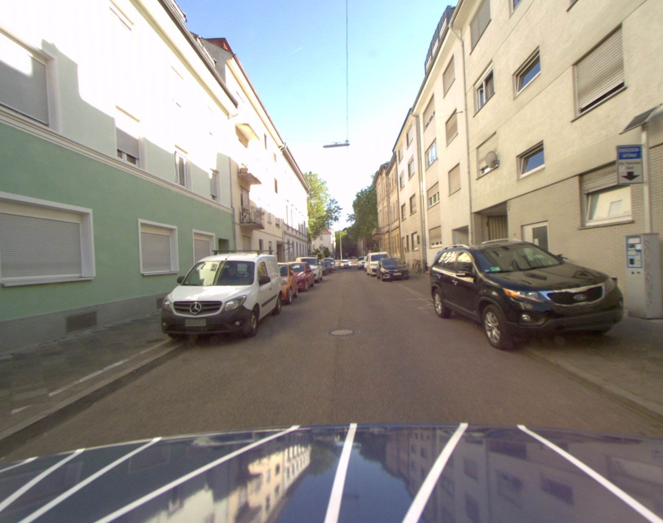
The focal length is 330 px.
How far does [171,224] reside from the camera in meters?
11.8

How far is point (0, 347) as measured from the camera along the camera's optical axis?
606cm

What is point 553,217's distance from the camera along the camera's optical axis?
29.2 ft

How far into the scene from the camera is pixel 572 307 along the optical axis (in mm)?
4336

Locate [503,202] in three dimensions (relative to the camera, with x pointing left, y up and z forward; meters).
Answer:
(-6.46, 2.21, 11.69)

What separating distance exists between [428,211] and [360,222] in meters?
40.4

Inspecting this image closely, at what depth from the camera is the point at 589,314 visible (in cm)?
431

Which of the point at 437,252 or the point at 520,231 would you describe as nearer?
the point at 520,231

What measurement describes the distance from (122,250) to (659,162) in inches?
488

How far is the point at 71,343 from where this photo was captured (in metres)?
7.43

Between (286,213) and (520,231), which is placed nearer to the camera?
(520,231)

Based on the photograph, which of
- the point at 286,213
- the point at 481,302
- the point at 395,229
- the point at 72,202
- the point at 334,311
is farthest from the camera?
the point at 395,229

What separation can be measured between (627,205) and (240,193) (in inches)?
697

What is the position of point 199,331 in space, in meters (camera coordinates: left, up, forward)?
(2.33, -1.26, 6.06)

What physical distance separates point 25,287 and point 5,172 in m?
2.15

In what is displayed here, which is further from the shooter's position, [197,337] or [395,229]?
[395,229]

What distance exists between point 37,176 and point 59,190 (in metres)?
0.52

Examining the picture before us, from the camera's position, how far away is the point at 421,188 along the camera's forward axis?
24393 millimetres

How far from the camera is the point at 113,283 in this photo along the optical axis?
8.91 meters

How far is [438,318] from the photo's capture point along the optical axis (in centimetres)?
776

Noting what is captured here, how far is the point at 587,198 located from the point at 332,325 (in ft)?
23.1

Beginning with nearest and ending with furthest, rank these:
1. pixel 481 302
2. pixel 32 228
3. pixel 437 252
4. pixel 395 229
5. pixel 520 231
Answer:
pixel 481 302 < pixel 32 228 < pixel 520 231 < pixel 437 252 < pixel 395 229

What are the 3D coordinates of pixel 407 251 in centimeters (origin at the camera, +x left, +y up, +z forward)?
(-738, 93, 3053)
